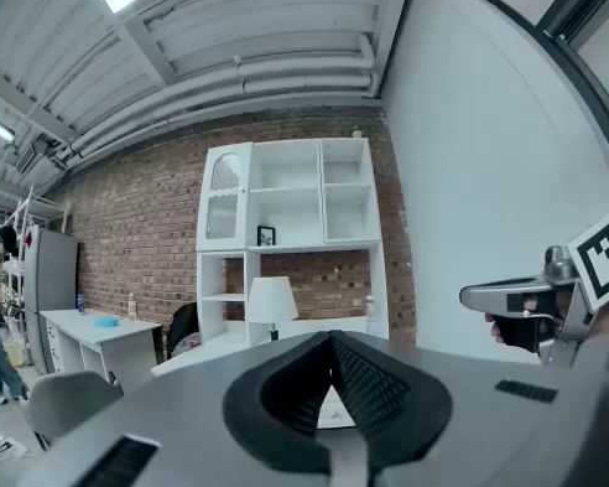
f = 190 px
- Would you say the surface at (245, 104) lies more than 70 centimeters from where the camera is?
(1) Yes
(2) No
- (1) Yes
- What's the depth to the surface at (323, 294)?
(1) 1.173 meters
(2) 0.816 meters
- (1) 1.173 meters
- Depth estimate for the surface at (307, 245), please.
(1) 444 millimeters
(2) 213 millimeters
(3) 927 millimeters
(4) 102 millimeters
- (3) 927 millimeters
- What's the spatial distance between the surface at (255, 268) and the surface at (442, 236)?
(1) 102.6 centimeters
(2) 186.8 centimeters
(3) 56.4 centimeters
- (1) 102.6 centimeters
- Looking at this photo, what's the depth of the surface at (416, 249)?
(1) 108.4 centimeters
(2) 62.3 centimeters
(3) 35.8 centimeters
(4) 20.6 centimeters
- (1) 108.4 centimeters
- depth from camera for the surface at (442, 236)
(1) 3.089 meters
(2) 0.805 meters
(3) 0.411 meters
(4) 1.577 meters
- (2) 0.805 meters
